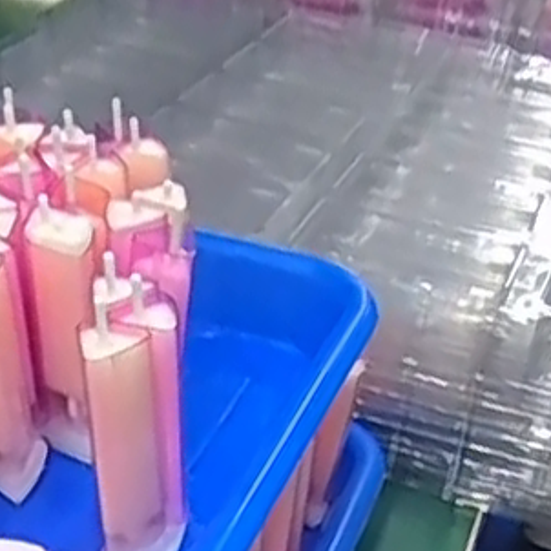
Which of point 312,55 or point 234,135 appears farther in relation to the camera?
point 312,55

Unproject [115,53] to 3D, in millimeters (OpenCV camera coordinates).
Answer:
(-89, -124, 640)

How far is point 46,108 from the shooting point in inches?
23.74

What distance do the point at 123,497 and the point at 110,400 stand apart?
0.097 feet

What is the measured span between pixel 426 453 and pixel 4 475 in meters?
0.187

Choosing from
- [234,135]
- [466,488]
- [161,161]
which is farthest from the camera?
[234,135]

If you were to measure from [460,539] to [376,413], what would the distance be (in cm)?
6.0

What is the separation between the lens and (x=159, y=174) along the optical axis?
1.092ft

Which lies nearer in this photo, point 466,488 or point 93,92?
point 466,488

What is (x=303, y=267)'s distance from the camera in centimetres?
37.2

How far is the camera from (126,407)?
9.92 inches

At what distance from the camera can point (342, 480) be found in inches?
16.08

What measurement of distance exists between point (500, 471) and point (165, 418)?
196mm

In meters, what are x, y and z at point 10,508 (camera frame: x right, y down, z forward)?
(-0.071, 0.062, 0.299)

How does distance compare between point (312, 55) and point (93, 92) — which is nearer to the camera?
point (93, 92)

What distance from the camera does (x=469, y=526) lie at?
0.429 m

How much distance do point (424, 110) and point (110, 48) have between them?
0.181 metres

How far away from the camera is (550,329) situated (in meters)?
0.403

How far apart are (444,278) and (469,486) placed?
0.087 meters

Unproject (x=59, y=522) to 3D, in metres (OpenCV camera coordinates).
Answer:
(-0.059, 0.068, 0.305)

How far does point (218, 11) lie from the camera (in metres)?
0.723

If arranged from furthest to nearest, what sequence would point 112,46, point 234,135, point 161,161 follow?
point 112,46, point 234,135, point 161,161

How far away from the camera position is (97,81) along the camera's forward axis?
610mm
